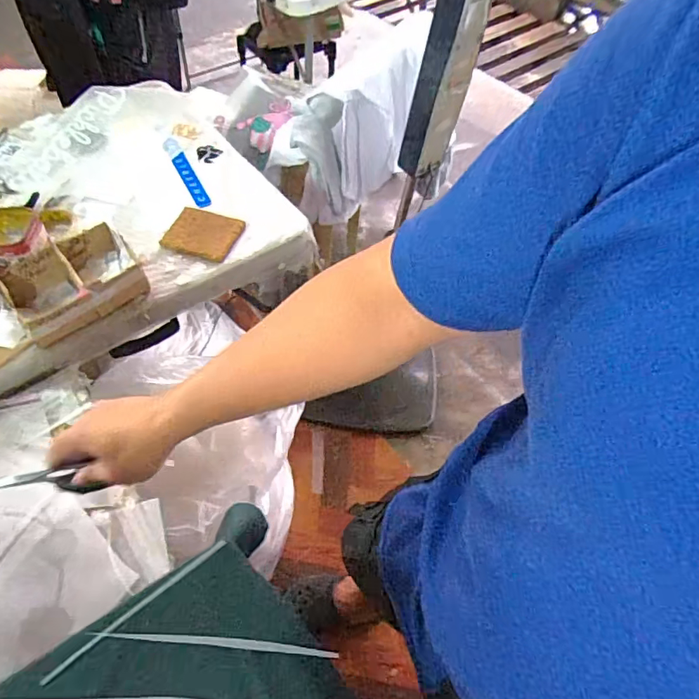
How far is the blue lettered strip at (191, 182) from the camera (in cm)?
88.9
